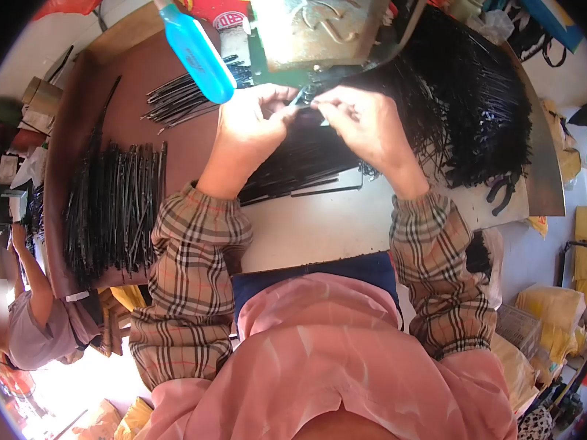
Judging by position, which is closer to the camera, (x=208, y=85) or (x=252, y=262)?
(x=208, y=85)

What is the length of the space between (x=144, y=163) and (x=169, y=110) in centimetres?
10.2

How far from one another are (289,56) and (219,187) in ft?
0.418

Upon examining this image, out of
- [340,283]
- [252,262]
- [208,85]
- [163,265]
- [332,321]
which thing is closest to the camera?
[208,85]

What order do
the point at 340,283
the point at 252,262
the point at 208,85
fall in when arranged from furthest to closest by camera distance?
the point at 340,283 → the point at 252,262 → the point at 208,85

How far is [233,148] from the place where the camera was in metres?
0.184

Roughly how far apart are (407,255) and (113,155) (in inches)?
19.85

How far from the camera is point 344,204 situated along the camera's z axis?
313 mm

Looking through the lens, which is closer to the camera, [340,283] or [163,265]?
[163,265]

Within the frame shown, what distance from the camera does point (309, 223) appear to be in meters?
0.314

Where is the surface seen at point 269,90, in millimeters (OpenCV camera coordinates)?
(-27, -139, 211)

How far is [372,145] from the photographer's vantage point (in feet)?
0.667

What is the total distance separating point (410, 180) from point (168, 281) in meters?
0.276

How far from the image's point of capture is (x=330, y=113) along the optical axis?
0.234m

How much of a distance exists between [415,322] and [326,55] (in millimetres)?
326

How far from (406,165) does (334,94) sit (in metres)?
0.109

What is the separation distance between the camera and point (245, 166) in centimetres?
19.9

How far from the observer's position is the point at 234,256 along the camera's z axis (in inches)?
11.06

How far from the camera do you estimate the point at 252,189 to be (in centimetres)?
32.1

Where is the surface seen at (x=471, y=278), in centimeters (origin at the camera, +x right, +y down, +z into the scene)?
(21.8, 6.8, 20.6)

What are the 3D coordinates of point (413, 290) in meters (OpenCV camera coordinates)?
(0.178, 0.103, 0.287)

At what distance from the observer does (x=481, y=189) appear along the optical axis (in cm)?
30.2

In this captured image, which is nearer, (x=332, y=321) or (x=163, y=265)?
(x=163, y=265)
